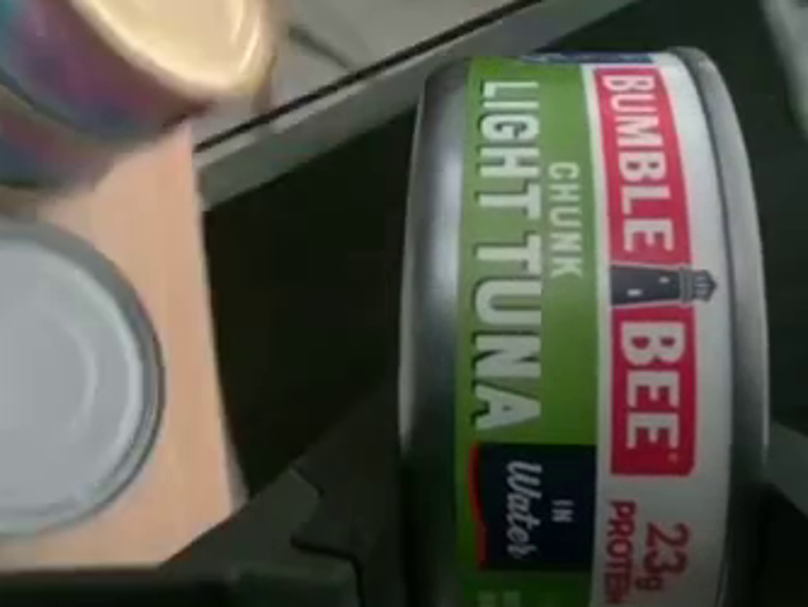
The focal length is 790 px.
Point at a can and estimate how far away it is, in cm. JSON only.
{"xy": [585, 280], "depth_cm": 7.4}
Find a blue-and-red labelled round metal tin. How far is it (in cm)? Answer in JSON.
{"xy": [18, 25], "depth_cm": 18.7}
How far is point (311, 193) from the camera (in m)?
1.476
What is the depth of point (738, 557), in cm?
7.1
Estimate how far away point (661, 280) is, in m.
0.074
